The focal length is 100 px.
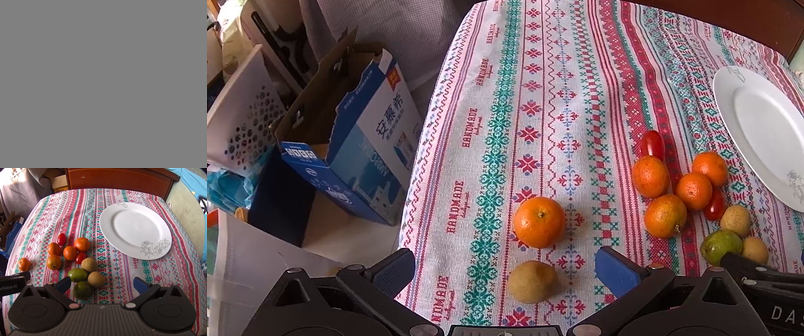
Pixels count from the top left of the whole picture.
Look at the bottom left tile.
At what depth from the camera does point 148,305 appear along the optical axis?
0.173 ft

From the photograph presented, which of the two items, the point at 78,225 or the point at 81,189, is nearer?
the point at 78,225

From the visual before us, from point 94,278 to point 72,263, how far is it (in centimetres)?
6.3

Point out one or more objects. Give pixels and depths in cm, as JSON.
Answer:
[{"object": "dark wooden cabinet", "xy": [116, 179], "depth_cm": 29.1}, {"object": "patterned tablecloth", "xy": [90, 210], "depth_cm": 28.4}, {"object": "empty white plate", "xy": [134, 230], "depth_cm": 23.0}]

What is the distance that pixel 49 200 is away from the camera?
32.0cm

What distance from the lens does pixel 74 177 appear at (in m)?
0.277

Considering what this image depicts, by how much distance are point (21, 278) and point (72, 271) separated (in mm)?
94

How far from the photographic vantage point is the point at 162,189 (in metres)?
0.293

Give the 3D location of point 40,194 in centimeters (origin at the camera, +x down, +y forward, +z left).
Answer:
(-33.9, 37.6, 34.1)

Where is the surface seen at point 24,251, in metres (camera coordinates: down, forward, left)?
(-0.009, 0.208, 0.222)

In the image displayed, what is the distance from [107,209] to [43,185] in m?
0.448

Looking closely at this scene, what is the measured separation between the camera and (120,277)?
0.585 ft

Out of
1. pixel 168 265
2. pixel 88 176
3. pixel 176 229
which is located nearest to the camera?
pixel 168 265

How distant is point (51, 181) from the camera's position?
40.5 cm

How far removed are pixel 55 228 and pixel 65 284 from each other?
7.64 inches

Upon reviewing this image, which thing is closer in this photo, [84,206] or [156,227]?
[156,227]

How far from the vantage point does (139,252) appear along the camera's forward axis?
19.0 centimetres

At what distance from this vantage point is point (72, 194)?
1.074 ft
